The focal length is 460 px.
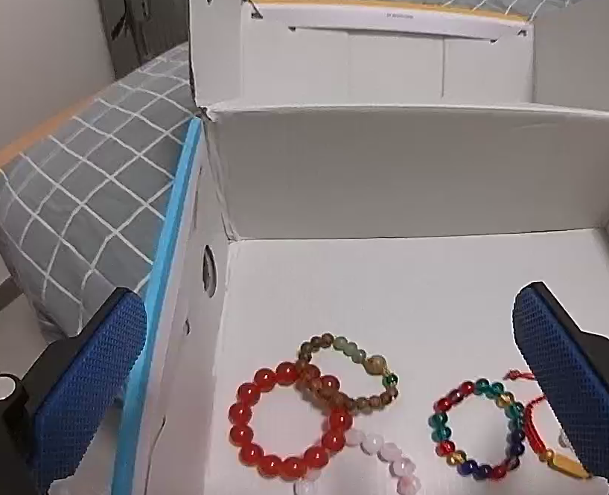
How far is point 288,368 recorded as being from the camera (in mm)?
278

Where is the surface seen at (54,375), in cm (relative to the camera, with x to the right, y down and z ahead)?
(-4.8, 2.7, 7.7)

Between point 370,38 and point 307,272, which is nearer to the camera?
point 307,272

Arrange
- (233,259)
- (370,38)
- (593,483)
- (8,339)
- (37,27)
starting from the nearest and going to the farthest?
1. (593,483)
2. (233,259)
3. (370,38)
4. (37,27)
5. (8,339)

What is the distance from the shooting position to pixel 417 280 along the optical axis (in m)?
0.329

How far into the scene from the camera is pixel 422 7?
44.9 centimetres

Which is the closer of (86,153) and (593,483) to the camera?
(593,483)

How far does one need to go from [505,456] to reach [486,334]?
8.9cm

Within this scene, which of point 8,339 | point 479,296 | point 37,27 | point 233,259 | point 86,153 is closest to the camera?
point 479,296

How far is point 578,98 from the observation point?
1.245 feet

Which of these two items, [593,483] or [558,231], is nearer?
[593,483]

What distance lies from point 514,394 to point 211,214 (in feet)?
0.761

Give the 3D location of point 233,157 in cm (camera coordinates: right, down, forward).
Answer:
(-4.6, -5.7, 29.0)

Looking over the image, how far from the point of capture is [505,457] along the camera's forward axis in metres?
0.244

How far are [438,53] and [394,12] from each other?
0.224ft

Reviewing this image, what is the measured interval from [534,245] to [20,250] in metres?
0.457

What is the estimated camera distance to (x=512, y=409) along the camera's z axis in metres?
0.259

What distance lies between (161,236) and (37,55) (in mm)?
790

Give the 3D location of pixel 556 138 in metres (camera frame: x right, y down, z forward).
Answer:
(0.175, -0.070, 0.278)

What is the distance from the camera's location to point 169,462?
0.190 m

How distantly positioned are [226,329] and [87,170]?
0.695 feet

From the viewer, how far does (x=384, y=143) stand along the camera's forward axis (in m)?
0.282

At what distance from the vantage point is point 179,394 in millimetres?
214
